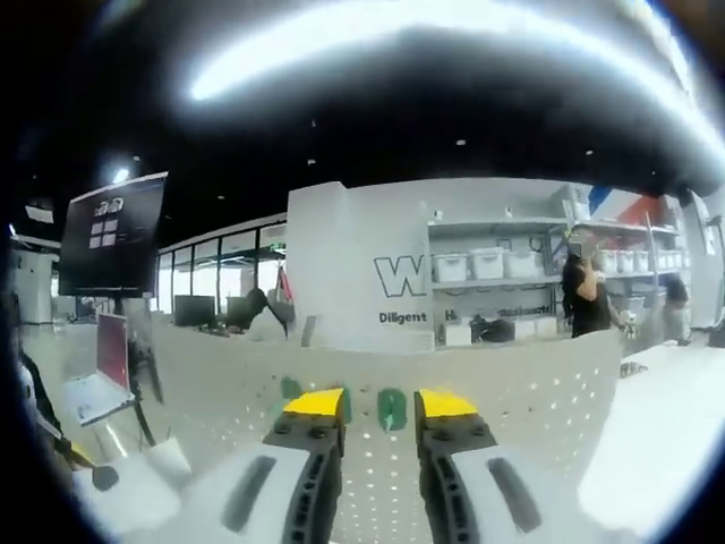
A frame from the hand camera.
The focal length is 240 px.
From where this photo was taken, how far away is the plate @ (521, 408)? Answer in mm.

Roughly 165 millimetres

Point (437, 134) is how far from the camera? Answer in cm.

Roughly 202.9 centimetres

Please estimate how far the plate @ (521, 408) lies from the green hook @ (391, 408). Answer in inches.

Roughly 4.8 inches

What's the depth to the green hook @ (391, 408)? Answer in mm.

Roughly 193 millimetres

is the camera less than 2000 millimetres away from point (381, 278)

Nope

